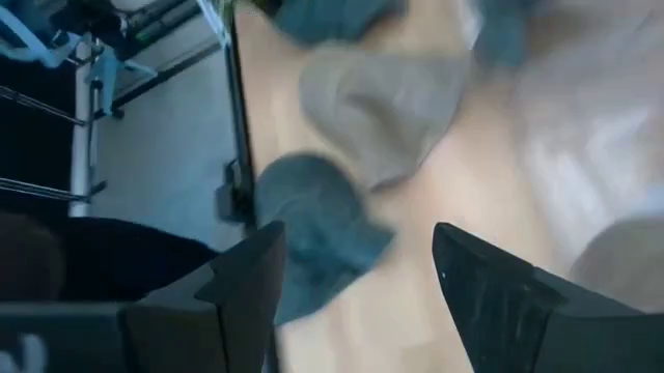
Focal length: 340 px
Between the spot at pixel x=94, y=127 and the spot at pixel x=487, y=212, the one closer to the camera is the spot at pixel x=487, y=212.
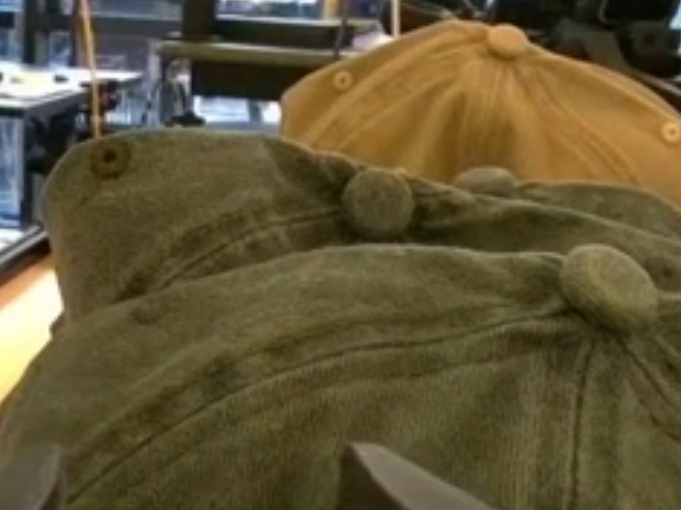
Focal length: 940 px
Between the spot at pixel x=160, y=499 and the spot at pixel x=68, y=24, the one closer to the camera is the spot at pixel x=160, y=499.
